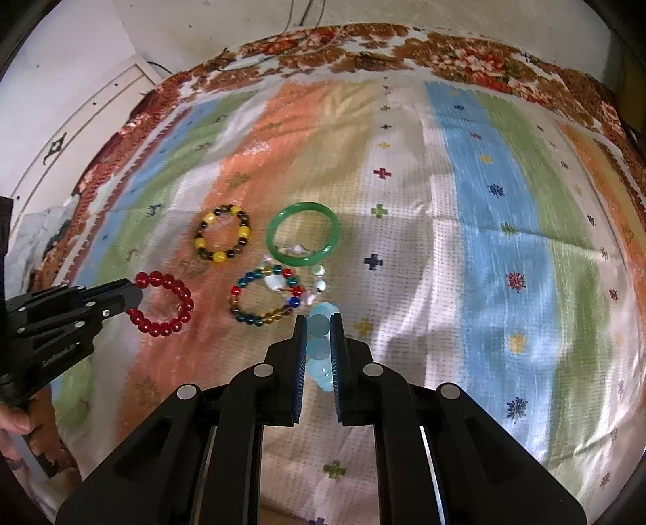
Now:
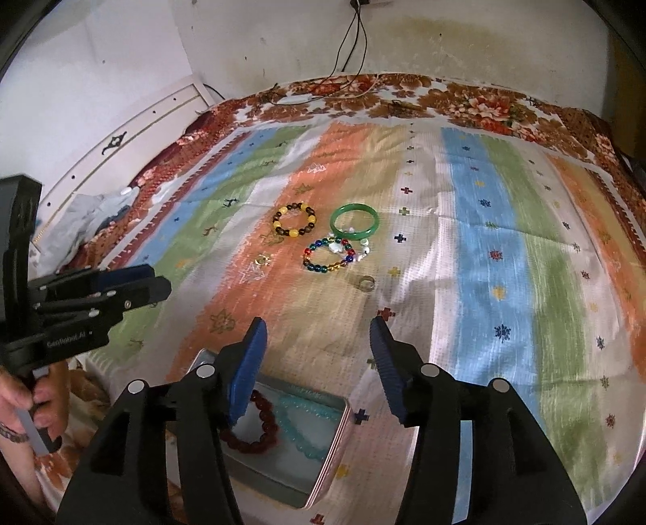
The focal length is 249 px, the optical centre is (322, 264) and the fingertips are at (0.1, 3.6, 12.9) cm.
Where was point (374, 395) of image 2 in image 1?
[335, 506]
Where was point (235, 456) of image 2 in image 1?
out of view
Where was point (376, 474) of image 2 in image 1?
out of view
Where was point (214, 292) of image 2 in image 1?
[137, 351]
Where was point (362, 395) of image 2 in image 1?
[320, 504]
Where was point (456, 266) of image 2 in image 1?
[459, 306]
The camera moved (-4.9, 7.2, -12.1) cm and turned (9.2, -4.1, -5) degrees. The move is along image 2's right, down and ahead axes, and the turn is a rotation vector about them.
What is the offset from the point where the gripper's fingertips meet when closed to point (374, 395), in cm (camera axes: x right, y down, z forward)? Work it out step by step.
Same point in image 1: (335, 506)
Lens distortion: too large to triangulate
Depth by eye ≈ 20.7 cm
Right of the camera ≈ 4.9 cm
Down from the camera ≈ 12.3 cm
From the fingertips = (right, down, depth) - fingertips = (4.9, 12.3, 20.7) - (0.1, 3.6, 12.9) = (4.8, 8.7, 7.8) cm
Between the fingers? no
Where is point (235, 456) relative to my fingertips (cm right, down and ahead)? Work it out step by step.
Same point in image 1: out of view, so can't triangulate
Depth by eye ≈ 18.1 cm
Right of the camera ≈ -8.6 cm
Down from the camera ≈ 19.1 cm
From the fingertips = (right, down, depth) - fingertips = (-8.6, 19.1, 18.1) - (0.1, 3.6, 12.9) = (-8.7, 15.5, 5.2) cm
Between the fingers? no
